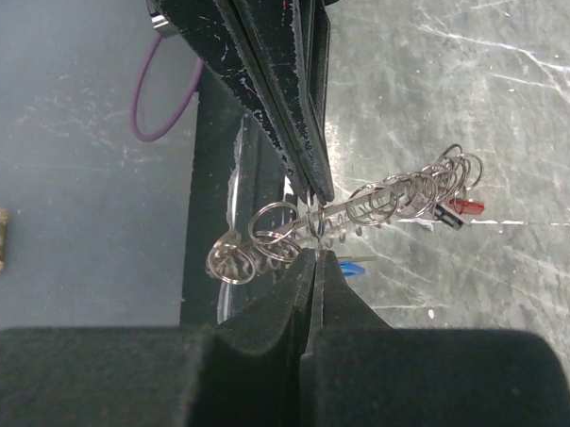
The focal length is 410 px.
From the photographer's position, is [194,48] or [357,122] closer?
[194,48]

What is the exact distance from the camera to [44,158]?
0.539 m

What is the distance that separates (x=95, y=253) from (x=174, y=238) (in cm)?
10.3

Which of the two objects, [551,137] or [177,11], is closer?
[177,11]

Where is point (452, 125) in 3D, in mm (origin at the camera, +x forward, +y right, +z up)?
(373, 160, 84)

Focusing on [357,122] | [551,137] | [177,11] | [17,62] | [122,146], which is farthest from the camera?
[17,62]

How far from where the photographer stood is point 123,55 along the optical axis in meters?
0.517

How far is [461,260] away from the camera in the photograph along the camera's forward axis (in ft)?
1.168

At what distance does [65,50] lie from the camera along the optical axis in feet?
1.808

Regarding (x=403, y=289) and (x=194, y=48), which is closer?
(x=194, y=48)

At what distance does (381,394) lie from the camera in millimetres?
30

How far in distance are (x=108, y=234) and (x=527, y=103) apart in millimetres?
461

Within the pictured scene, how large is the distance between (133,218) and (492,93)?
399 mm

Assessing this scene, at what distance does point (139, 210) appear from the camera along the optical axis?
0.479 metres

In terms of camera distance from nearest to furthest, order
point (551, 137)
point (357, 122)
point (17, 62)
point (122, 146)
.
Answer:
point (551, 137), point (357, 122), point (122, 146), point (17, 62)

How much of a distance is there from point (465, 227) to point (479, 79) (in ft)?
0.469

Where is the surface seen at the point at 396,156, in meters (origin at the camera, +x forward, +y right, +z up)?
(0.388, 0.109, 0.056)

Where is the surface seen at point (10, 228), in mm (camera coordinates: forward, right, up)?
(543, -334, -18)

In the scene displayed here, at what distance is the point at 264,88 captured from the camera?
0.129 m

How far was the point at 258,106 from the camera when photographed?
133mm

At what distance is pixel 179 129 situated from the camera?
47.4 centimetres

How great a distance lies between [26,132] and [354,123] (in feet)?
1.384

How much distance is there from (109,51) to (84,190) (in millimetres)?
175
